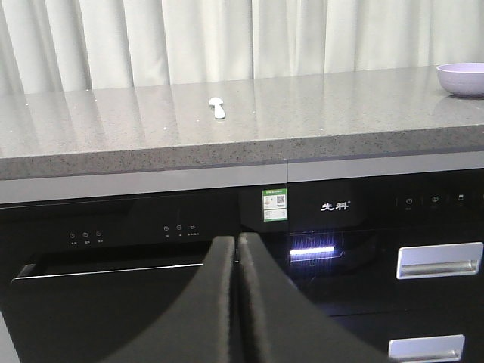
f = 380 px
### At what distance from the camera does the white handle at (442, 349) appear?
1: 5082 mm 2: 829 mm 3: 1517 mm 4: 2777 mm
2: 829 mm

